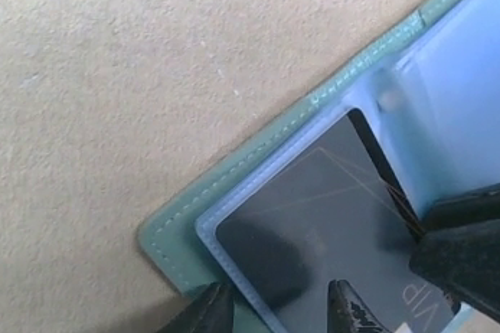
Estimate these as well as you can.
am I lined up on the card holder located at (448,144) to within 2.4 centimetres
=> No.
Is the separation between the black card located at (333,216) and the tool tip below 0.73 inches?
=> No.
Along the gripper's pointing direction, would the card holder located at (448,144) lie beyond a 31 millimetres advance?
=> Yes.
